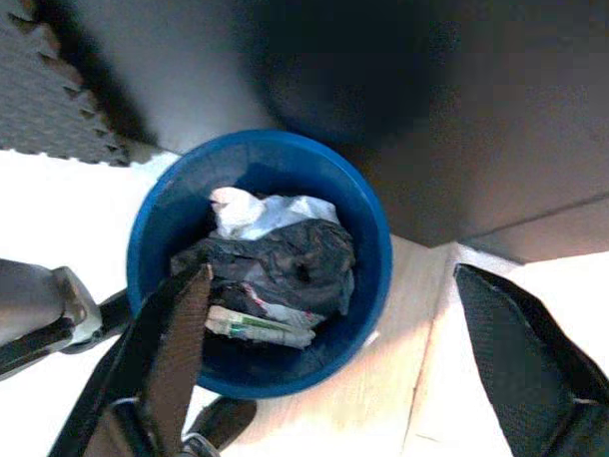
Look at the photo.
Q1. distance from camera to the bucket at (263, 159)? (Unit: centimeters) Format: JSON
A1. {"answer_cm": 49.3}

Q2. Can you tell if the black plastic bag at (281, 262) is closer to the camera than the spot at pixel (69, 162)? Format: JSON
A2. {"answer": true}

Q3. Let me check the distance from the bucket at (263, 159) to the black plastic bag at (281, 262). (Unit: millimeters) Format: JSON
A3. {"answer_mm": 130}

